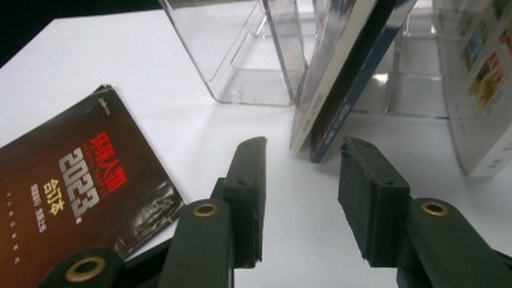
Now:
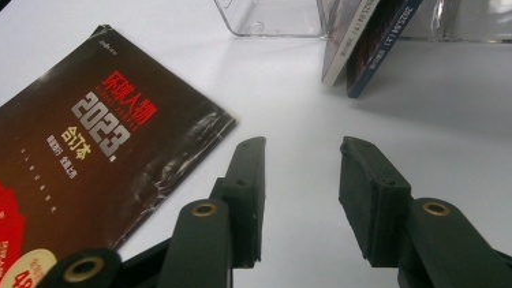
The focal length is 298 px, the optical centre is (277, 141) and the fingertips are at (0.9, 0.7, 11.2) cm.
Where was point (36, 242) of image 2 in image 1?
out of view
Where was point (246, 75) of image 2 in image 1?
[225, 140]
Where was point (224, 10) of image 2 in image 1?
[208, 80]
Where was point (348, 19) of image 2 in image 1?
[314, 89]
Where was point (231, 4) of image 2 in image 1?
[217, 74]
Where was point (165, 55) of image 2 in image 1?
[153, 119]
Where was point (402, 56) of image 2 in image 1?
[355, 126]
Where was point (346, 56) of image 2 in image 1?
[311, 123]
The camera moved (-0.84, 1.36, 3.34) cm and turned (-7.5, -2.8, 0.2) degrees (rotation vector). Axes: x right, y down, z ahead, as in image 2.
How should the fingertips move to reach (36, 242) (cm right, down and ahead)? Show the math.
Same point in image 1: out of view, so can't triangulate
Estimated depth ≈ 19.3 cm
Right of the camera ≈ -15.8 cm
Down from the camera ≈ 6.6 cm
Offset = (right, down, depth) - fingertips = (-15.8, 6.6, 19.3) - (0.9, 0.7, 11.2) = (-16.7, 5.9, 8.1) cm
If I closed now, would that point be between the fingertips? no
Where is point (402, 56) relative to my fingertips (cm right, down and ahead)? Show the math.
Same point in image 1: (355, 126)
Lens distortion: small
Without the rotation = (355, 126) rotated by (7.5, 2.8, -0.2) degrees = (372, 86)
Parallax in x = 372 - 402 = -30 px
Pixels from centre = 372 - 277 = 95 px
Depth = (focal length * move right - pixels from centre * move ahead) / parallax = (298 * (-0.84) - 95 * 3.34) / (-30) = (-250.32 - 317.3) / (-30) = -567.62 / (-30) = 18.9 cm
Right of the camera = (x - centre x) * depth / focal length = (402 - 277) * 18.9 / 298 = 7.9 cm
Down from the camera = (y - centre y) * depth / focal length = (56 - 141) * 18.9 / 298 = -5.4 cm
Offset = (right, down, depth) - fingertips = (7.9, -5.4, 18.9) - (0.9, 0.7, 11.2) = (7.0, -6.1, 7.7) cm
If I closed now, would that point be between the fingertips? no
